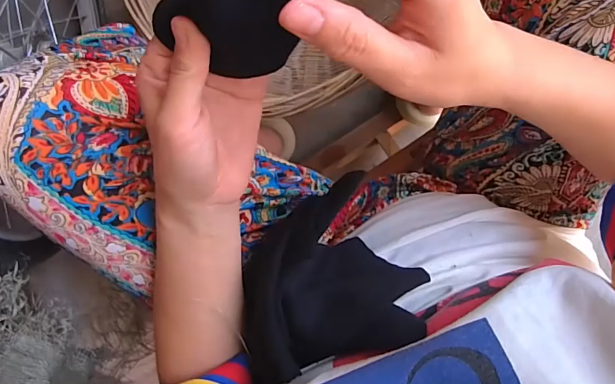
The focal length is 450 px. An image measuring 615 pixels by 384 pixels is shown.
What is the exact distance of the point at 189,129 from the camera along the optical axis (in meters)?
0.207

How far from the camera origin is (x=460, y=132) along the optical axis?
14.53 inches

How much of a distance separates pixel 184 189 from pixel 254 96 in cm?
6.9

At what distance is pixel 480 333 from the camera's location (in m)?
0.211

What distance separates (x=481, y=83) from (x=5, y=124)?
0.902ft

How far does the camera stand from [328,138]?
706 millimetres

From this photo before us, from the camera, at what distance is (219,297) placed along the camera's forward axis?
290mm

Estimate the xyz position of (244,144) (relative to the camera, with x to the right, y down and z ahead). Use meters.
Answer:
(-0.036, -0.027, 0.252)

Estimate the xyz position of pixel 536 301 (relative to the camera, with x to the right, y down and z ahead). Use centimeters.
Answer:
(12.7, 6.4, 22.3)

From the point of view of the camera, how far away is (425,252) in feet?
1.085

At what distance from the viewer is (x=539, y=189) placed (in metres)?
0.336

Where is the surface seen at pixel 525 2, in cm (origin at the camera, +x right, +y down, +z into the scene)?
(15.6, -13.2, 27.1)

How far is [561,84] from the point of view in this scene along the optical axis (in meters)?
0.200

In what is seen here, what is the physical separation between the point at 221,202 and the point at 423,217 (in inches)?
6.80

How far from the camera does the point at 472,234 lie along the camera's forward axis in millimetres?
328
